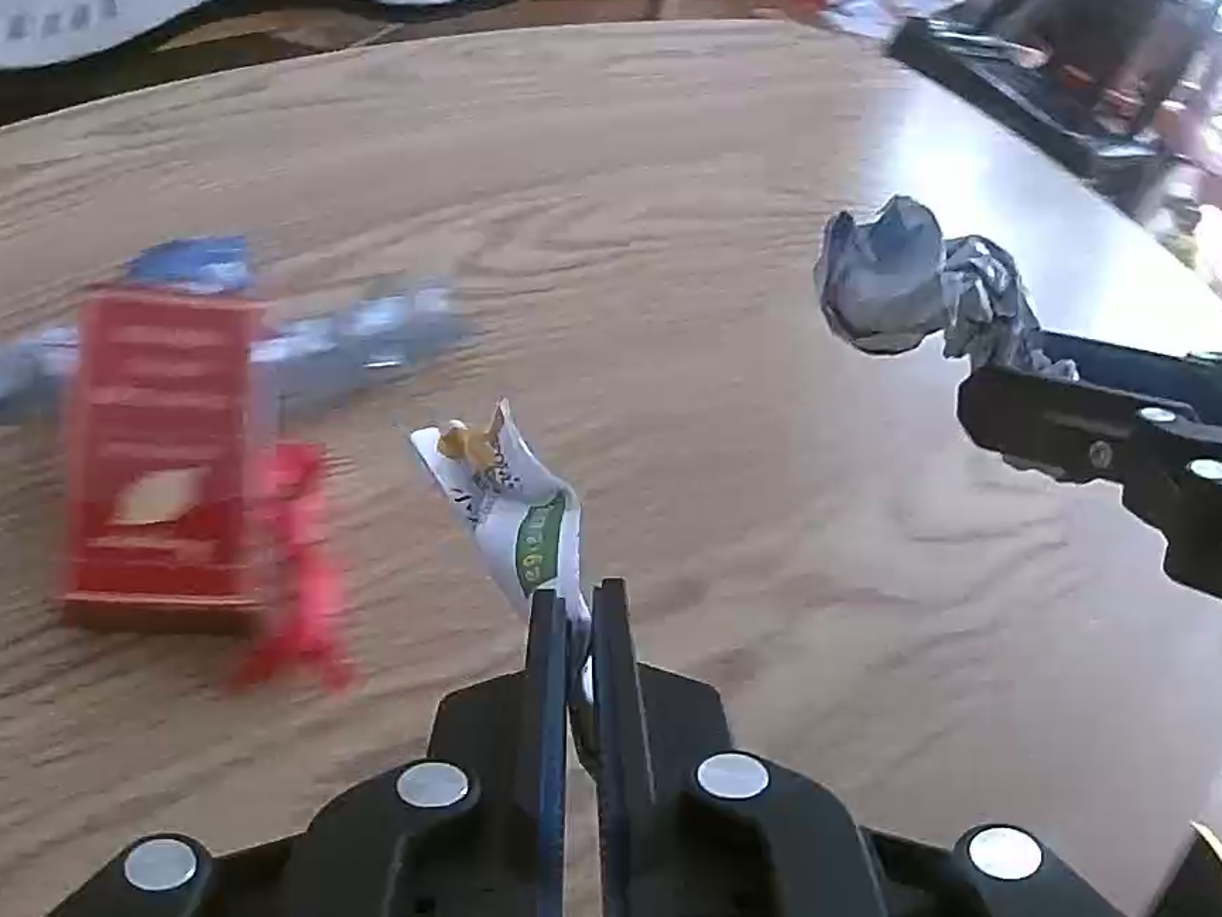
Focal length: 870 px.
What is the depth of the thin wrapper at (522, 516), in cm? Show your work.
Real size ≈ 2.1 cm
Opposite edges: (475, 545), (570, 487)
Apparent size = √((570 - 475)² + (545 - 487)²) = 111 px
Distance from the camera = focal length · real size / apparent size = 870 · 2.1 / 111 = 16.5 cm
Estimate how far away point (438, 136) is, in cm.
40.8
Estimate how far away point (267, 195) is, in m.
0.354
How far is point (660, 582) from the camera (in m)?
0.253
